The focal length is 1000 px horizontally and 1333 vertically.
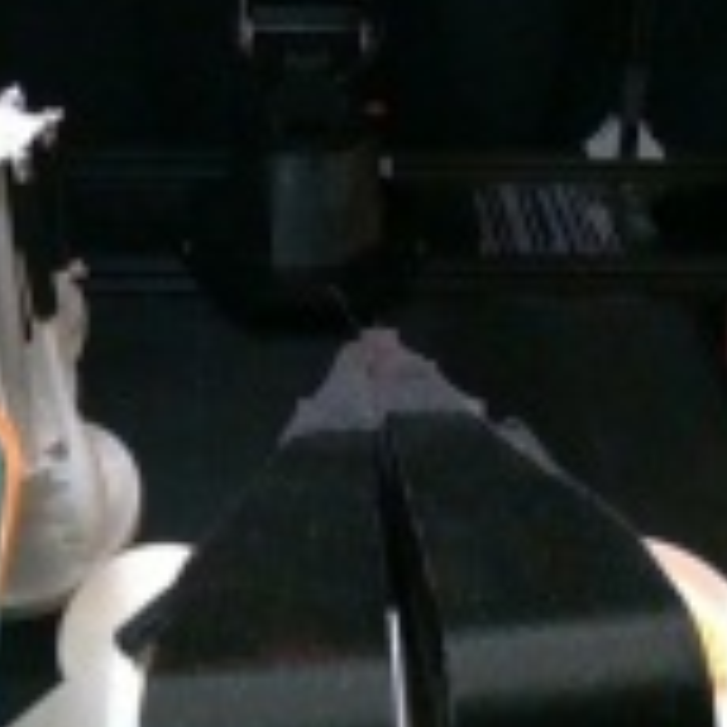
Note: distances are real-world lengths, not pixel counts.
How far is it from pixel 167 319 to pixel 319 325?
0.370 ft

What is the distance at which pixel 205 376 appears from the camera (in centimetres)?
69.2

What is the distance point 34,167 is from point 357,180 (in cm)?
31.9

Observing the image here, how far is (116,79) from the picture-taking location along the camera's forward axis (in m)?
0.900

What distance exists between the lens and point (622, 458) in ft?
2.148

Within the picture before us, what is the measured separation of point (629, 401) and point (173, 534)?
319 millimetres

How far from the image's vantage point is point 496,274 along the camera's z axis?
78.9 cm

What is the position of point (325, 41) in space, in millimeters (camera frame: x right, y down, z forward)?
(-28, -179, 721)

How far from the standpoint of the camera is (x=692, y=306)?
2.566 feet

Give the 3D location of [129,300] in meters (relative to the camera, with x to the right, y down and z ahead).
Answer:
(-0.178, -0.037, 0.752)

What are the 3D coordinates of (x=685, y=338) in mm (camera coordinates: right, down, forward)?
(242, -15, 750)

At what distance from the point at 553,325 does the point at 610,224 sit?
0.513 feet

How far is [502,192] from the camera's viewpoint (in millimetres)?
895

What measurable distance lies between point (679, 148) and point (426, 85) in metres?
0.255

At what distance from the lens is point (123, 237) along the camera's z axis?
0.816 metres

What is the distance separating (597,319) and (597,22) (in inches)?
10.15

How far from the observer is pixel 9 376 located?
506 millimetres

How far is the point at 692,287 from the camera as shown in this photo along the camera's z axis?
80.0cm
